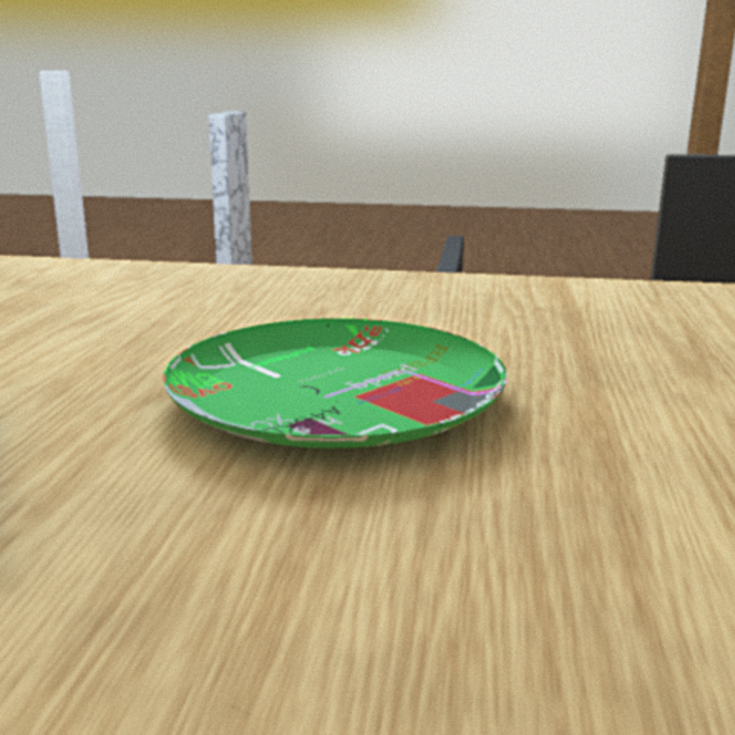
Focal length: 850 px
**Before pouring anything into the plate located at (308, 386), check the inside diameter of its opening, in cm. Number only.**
16

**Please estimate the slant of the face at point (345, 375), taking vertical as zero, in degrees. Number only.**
90

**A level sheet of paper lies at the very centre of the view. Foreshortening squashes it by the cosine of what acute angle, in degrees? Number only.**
70

